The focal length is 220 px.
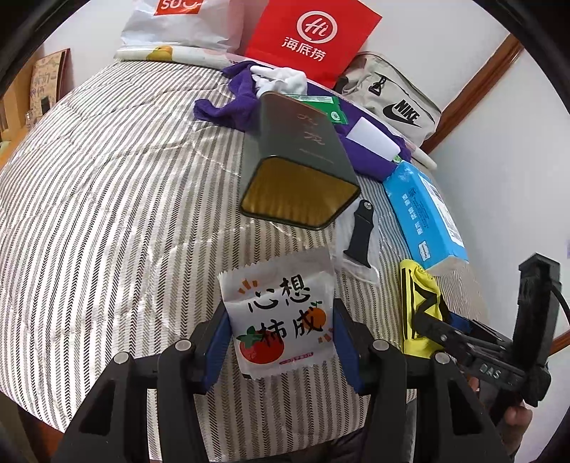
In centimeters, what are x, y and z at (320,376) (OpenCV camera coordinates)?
(2.8, 9.1, 13.3)

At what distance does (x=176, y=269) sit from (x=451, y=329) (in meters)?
0.219

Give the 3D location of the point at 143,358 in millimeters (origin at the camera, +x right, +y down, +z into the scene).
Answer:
(-57, 45, 68)

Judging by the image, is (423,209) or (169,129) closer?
(169,129)

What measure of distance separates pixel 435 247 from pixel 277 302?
215 millimetres

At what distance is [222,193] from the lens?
17.1 cm

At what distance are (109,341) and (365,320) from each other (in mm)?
193

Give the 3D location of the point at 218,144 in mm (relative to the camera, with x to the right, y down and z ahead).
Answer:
(-64, -105, 199)

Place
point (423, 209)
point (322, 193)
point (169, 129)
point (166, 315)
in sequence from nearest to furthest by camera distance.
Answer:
1. point (166, 315)
2. point (322, 193)
3. point (169, 129)
4. point (423, 209)

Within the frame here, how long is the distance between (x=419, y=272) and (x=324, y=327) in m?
0.164

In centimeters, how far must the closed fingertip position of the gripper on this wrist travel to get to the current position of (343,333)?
5.0

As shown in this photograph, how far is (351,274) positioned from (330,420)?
0.126 metres

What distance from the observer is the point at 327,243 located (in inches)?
7.65

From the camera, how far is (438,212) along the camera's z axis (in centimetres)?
22.3

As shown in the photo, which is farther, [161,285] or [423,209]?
[423,209]

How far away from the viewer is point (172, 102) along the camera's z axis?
0.205 m

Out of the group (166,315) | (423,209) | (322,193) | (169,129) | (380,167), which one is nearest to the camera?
(166,315)

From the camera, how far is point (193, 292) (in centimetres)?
12.7

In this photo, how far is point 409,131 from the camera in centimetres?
46.6

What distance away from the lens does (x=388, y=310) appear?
19.1 cm

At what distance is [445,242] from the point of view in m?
0.200

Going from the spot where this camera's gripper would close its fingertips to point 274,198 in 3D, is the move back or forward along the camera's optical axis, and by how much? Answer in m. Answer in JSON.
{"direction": "forward", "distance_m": 0.024}

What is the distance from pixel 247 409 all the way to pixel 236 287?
79mm

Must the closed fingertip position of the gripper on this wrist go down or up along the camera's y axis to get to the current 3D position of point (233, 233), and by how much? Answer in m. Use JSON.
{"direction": "up", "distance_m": 0.045}

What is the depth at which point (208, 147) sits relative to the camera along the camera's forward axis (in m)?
0.191

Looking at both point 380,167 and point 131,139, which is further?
point 380,167

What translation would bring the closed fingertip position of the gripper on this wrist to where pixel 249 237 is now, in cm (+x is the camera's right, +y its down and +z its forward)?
(-2.4, -4.2, 3.1)
